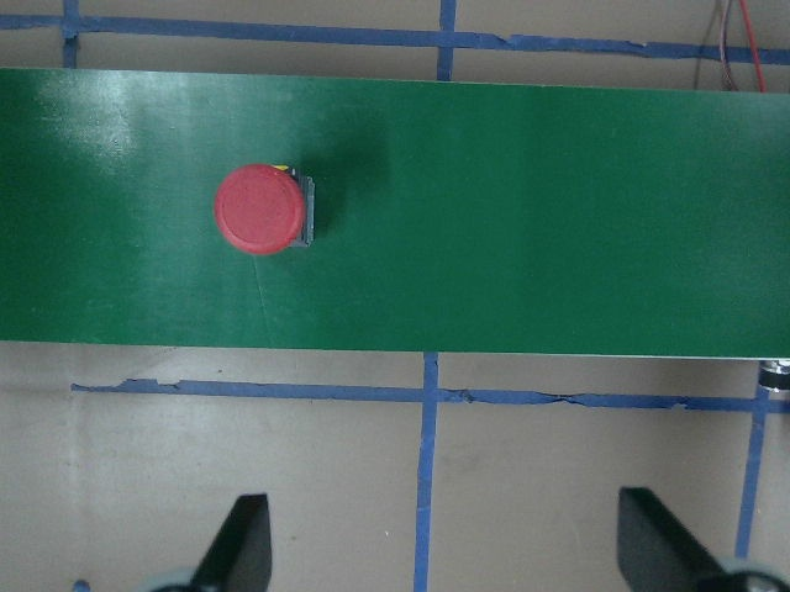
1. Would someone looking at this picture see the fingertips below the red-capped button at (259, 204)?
yes
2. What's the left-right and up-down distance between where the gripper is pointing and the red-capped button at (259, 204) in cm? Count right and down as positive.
-7, -9
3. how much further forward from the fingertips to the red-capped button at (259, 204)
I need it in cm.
11
